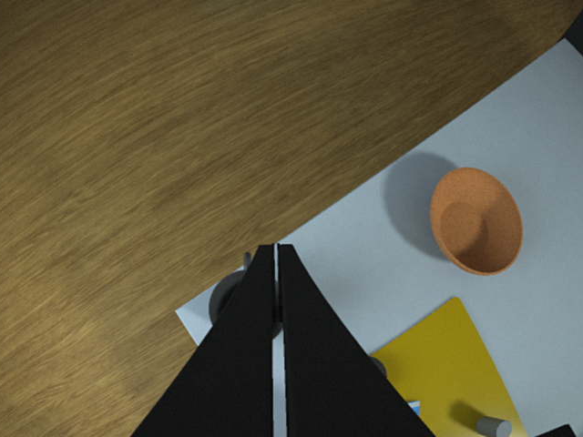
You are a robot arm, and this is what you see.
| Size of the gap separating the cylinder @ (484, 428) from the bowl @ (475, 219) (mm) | 221 |
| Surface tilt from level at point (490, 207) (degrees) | 43 |
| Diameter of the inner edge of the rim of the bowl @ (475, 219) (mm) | 172 |
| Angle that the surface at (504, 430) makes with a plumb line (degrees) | 90 |
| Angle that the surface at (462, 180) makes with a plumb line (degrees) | 35 |
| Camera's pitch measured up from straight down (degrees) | 21 |
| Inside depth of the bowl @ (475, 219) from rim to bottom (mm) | 50 |
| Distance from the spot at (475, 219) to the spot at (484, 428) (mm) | 342 |
